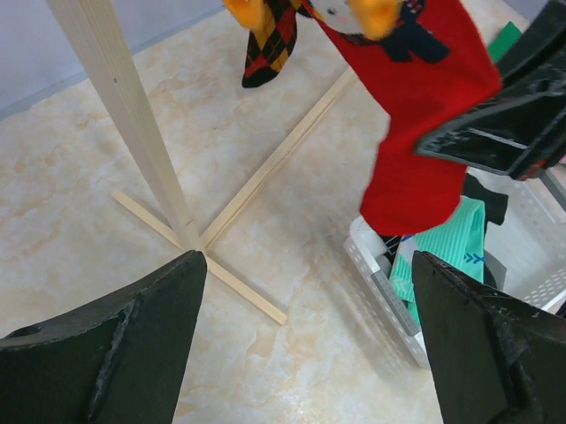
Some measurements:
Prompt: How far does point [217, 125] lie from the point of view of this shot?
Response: Looks like 57.2cm.

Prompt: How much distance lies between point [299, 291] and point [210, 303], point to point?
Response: Close to 11.3cm.

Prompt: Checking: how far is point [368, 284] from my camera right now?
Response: Depth: 50.0cm.

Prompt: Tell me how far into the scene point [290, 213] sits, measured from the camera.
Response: Approximately 53.4cm.

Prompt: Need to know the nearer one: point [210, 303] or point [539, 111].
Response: Should be point [539, 111].

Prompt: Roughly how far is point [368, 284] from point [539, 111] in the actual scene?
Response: Approximately 32.1cm.

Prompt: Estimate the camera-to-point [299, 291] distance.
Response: I'd estimate 49.7cm.

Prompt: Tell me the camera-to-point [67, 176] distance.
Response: About 52.4cm.

